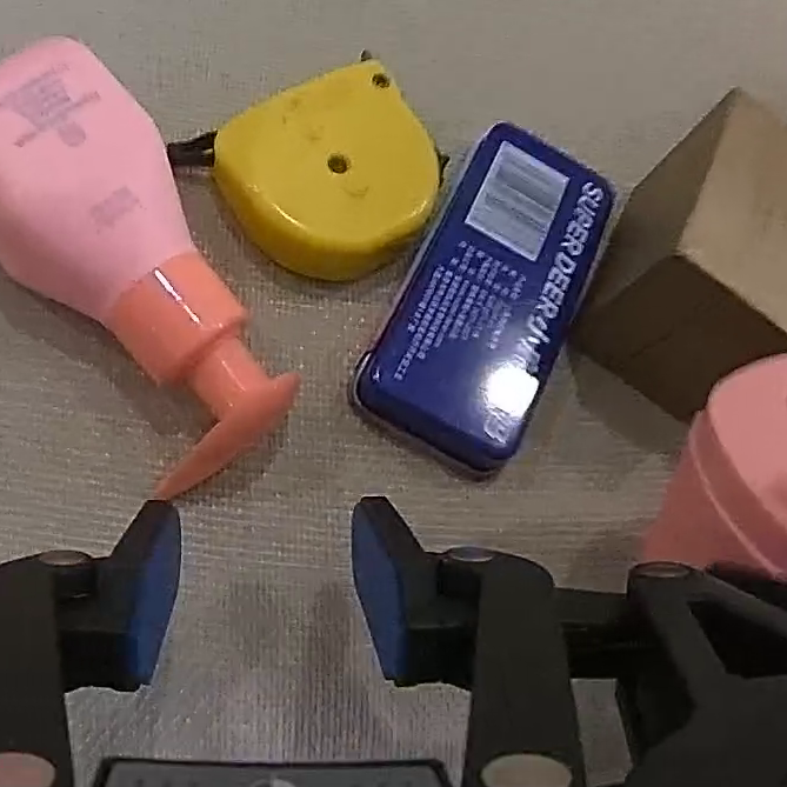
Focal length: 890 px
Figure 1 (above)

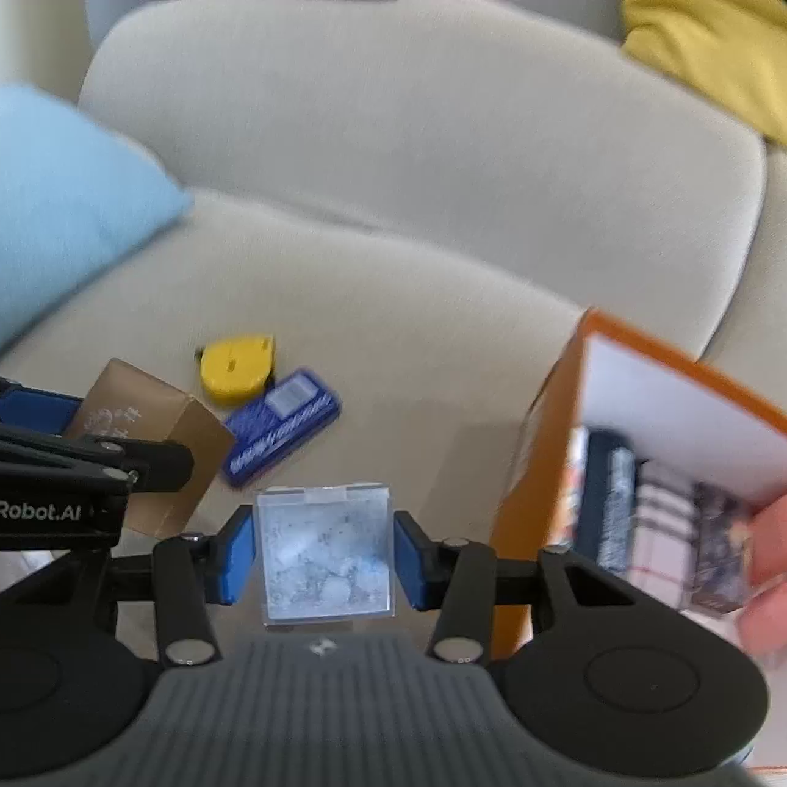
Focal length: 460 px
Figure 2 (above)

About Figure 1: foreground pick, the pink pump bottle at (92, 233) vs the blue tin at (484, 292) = the pink pump bottle
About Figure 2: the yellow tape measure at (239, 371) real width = 6 cm
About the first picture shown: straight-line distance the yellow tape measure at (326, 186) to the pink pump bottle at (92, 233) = 6 cm
